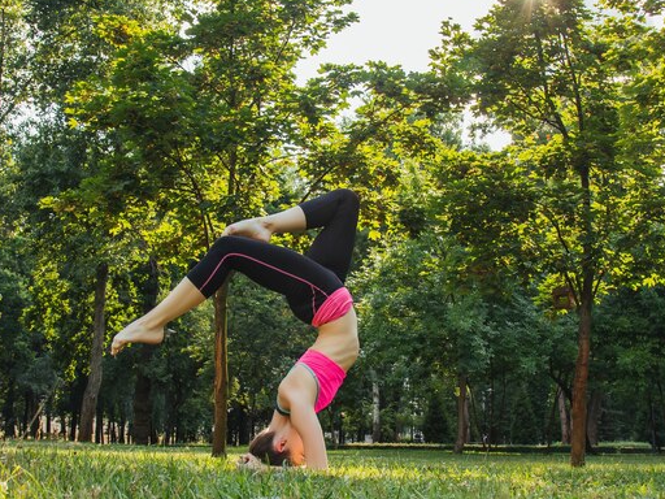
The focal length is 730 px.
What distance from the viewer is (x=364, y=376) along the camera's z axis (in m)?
42.2

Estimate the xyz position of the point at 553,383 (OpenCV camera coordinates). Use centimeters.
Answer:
(1291, 784, 4228)

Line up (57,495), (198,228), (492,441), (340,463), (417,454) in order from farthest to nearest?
(492,441) → (417,454) → (198,228) → (340,463) → (57,495)

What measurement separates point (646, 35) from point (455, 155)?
3.96 metres

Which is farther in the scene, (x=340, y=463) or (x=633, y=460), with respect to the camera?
(x=633, y=460)

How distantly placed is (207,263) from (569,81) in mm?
11619

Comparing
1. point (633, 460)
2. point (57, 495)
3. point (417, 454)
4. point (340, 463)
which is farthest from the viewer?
point (417, 454)

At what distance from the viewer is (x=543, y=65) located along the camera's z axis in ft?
47.3

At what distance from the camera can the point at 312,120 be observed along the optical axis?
43.0 feet

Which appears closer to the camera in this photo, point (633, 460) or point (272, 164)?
point (272, 164)

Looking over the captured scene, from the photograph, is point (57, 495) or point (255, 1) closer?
point (57, 495)

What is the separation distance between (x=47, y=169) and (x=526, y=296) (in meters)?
21.8

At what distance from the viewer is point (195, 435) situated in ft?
207

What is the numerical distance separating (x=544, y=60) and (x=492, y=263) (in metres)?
4.17

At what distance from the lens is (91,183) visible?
42.0ft

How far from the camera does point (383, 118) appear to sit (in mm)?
13645

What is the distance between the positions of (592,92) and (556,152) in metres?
1.69

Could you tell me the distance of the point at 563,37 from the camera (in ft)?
49.2

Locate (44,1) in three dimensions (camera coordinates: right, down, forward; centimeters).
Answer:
(-1043, -897, 2644)

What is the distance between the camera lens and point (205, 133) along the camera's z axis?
40.3 feet

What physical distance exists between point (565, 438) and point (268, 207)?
102ft

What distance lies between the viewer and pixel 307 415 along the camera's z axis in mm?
5060

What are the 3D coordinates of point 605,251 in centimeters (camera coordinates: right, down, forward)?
(504, 4, 1337)
